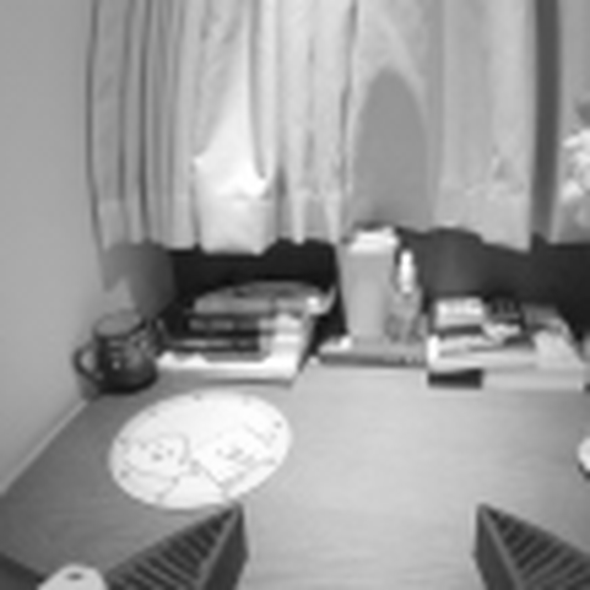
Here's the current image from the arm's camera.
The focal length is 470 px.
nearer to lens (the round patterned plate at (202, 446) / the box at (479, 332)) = round patterned plate
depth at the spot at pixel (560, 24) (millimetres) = 496
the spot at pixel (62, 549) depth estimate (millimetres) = 377
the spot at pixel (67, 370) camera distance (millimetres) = 608
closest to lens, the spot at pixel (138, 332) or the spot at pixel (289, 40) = spot at pixel (289, 40)
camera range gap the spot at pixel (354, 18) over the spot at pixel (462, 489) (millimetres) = 97
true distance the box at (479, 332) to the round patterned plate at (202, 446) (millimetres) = 394
